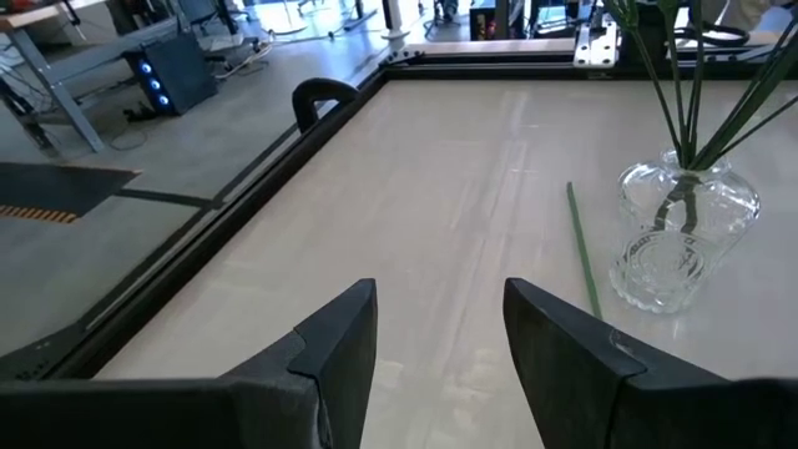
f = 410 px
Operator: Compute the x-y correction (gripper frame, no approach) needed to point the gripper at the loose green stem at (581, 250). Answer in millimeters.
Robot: right 131 millimeters and down 70 millimeters
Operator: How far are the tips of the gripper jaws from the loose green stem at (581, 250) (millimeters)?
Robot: 248 millimeters
